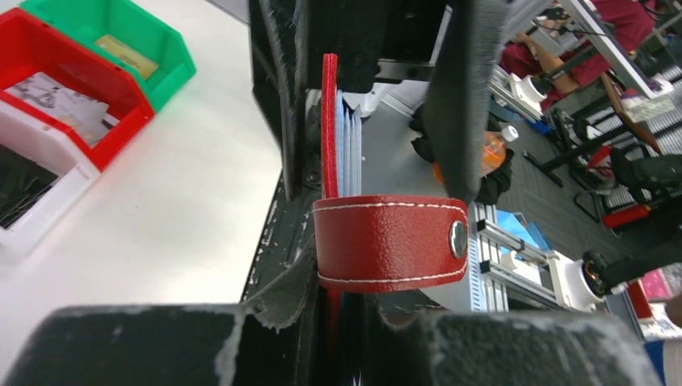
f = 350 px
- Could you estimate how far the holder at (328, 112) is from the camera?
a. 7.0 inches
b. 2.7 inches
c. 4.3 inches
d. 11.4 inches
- c. 4.3 inches
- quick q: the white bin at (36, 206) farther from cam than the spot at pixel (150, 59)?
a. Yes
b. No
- b. No
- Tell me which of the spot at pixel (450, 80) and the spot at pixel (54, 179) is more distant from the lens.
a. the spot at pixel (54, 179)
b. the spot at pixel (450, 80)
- a. the spot at pixel (54, 179)
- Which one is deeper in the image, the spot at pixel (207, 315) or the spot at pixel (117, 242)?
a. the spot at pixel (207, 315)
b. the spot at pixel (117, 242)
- b. the spot at pixel (117, 242)
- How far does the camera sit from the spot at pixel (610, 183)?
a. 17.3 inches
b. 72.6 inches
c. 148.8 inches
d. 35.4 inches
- c. 148.8 inches
